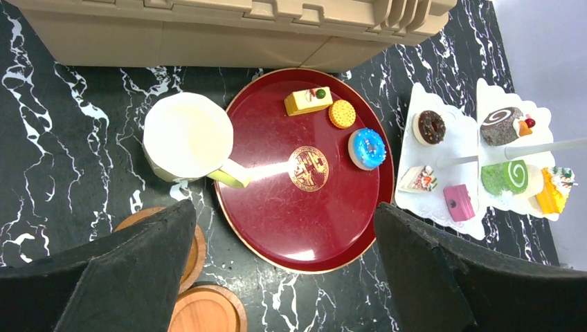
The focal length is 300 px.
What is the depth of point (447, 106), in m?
0.607
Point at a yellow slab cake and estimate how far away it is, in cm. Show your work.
Position in the image: (309, 100)
Opposite edges: (285, 105), (330, 97)
Size in pixels = √((330 − 285)² + (105 − 97)²) = 46 px
Actual size ≈ 7.0 cm
Distance from the camera = focal length × actual size ÷ size in pixels = 300 × 7.0 ÷ 46 = 45.7 cm
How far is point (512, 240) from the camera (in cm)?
66.8
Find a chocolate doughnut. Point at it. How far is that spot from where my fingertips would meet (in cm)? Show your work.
Where the fingertips would meet: at (283, 204), depth ≈ 14.9 cm
Chocolate doughnut: at (428, 124), depth ≈ 55.2 cm
Forward = object depth − fingertip depth = 55.2 − 14.9 = 40.3 cm
Right of the fingertips ≈ 26.3 cm
Down from the fingertips ≈ -10.1 cm
Total distance = √(forward² + right² + down²) = √(40.3² + 26.3² + (-10.1)²) = 49.2 cm
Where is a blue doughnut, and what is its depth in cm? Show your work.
Position in the image: (367, 145)
Opposite edges: (359, 129), (375, 167)
Size in pixels = √((375 − 359)² + (167 − 129)²) = 41 px
Actual size ≈ 6.7 cm
Distance from the camera = focal length × actual size ÷ size in pixels = 300 × 6.7 ÷ 41 = 49.0 cm
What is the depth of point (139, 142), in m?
0.364
